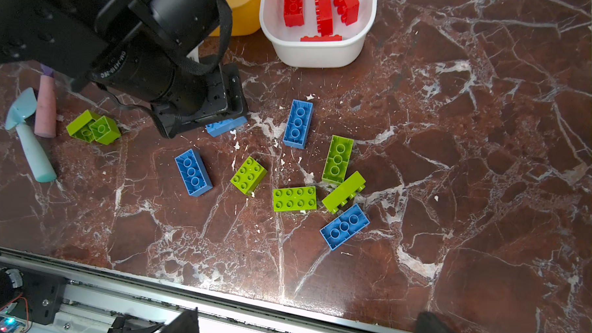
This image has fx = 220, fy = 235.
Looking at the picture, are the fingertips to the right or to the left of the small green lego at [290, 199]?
right
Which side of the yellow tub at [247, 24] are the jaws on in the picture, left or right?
right
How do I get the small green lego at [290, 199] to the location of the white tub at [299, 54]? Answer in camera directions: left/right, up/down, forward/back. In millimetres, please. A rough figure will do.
right 13 / up 201 / forward 0
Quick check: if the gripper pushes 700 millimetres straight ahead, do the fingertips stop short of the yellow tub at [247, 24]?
Nope
